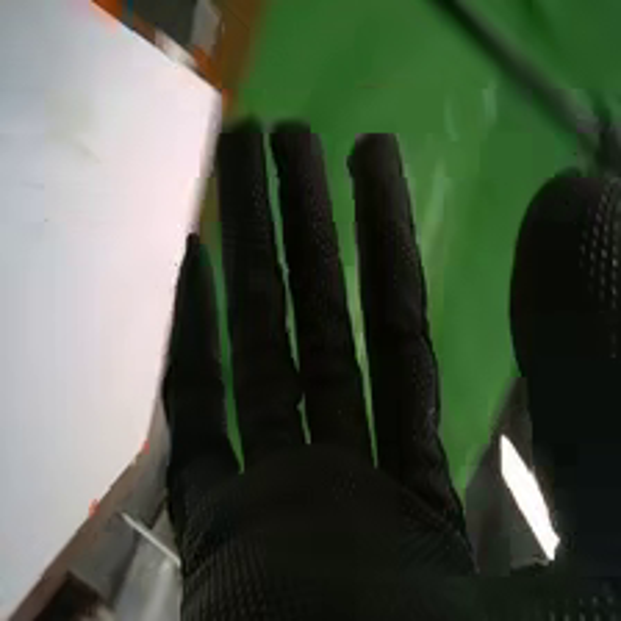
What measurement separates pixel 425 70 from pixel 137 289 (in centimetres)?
113.1

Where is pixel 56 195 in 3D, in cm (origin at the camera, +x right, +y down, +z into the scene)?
(-15.5, -3.8, 18.8)

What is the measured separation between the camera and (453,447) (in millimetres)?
1288

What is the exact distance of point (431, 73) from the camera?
1.145 m

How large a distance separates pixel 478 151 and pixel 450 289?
312 mm

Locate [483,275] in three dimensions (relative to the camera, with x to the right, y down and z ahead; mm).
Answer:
(667, -71, 1221)

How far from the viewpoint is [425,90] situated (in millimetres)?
1153

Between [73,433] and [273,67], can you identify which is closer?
[73,433]

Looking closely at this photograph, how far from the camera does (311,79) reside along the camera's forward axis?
116.3cm

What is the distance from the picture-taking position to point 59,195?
0.624ft

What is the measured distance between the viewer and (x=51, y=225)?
19.0 cm

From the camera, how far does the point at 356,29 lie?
3.693ft

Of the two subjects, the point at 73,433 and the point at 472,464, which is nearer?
the point at 73,433

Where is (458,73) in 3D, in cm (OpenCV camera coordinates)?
(53.9, -49.1, 115.6)

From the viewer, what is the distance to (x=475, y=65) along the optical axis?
114.6 cm

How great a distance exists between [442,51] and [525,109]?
35.0cm

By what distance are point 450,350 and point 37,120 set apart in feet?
4.256

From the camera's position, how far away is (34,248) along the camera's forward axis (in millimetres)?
184

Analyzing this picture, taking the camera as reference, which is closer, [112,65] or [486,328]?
[112,65]

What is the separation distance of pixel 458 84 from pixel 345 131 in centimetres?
43.7

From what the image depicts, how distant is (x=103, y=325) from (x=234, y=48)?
0.706 feet
